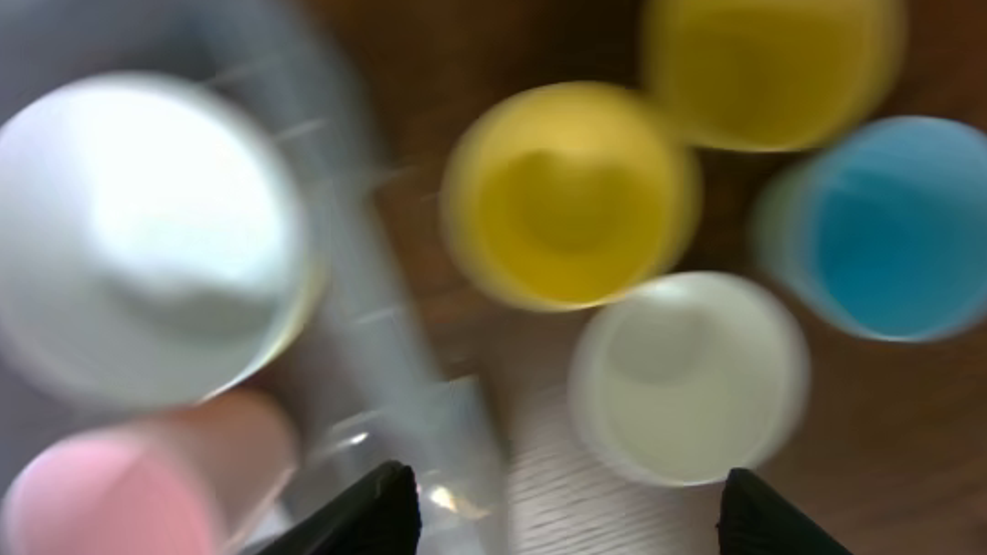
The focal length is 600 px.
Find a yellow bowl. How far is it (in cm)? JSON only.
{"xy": [573, 203], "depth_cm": 26.1}
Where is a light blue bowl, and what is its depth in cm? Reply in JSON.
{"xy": [892, 225], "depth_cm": 23.2}
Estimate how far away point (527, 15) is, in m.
0.270
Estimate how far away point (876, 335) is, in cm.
21.3
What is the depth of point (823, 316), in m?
0.288
